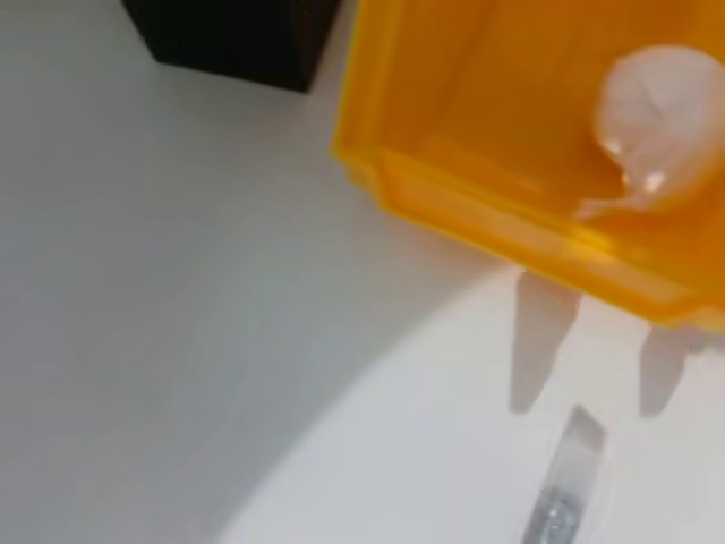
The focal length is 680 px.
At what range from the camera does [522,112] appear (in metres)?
0.281

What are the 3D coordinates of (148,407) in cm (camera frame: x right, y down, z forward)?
(-8.2, 4.9, 25.5)

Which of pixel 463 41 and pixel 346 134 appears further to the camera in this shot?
pixel 463 41

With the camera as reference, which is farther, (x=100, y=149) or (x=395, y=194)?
(x=100, y=149)

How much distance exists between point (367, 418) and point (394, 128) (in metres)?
0.104

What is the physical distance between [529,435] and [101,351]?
0.162 meters

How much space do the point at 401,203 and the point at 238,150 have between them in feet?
0.279

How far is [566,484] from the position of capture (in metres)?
0.241

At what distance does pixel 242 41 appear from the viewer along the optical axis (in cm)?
26.1

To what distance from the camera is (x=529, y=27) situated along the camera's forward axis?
0.292m

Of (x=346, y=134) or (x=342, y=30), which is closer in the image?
(x=346, y=134)

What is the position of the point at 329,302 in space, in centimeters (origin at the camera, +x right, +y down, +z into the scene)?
(-1.6, 1.1, 26.4)

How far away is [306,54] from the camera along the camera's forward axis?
0.899 feet

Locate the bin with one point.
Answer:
(476, 193)

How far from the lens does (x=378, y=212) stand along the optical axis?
0.896 feet

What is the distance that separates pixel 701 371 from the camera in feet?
0.819

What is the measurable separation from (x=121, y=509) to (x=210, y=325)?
2.80 inches

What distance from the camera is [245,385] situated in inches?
10.08
